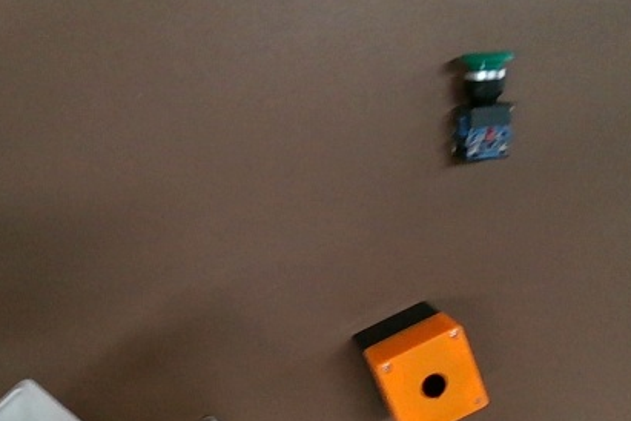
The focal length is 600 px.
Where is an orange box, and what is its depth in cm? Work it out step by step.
Pixel: (424, 371)
Opposite edges: (380, 390), (470, 345)
Apparent size = √((470 − 380)² + (390 − 345)²) = 101 px
True size ≈ 7.8 cm
Distance from the camera = focal length × true size ÷ apparent size = 600 × 7.8 ÷ 101 = 46.3 cm
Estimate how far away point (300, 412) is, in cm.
52.2
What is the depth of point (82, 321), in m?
0.469
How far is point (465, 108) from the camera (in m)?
0.456
